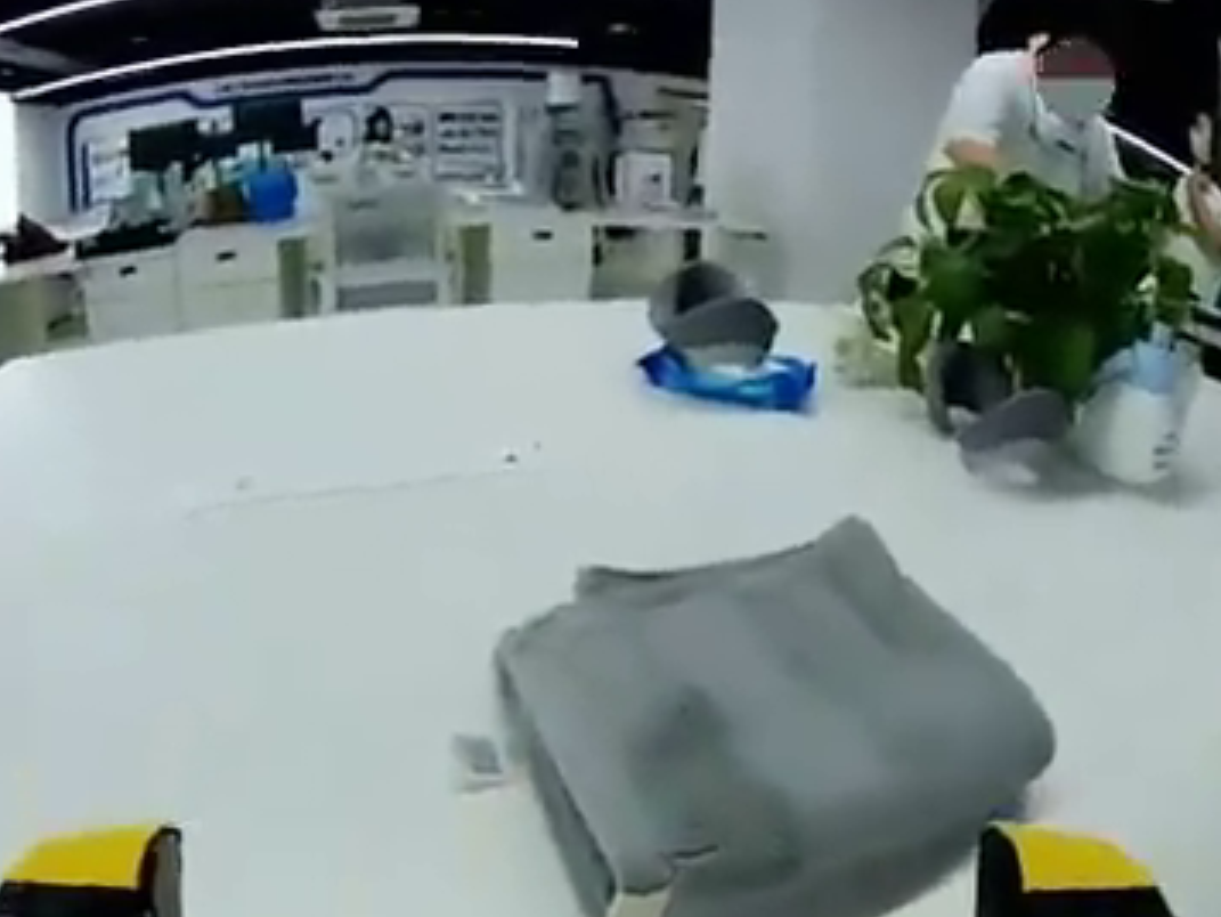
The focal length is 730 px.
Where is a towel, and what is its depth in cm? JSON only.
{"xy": [743, 727], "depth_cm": 24.5}
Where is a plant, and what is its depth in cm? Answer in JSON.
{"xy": [1038, 275], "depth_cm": 56.6}
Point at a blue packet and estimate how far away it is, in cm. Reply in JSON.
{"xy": [781, 384], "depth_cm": 68.0}
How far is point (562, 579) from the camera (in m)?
0.40
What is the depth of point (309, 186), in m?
2.78
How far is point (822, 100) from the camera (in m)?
2.74
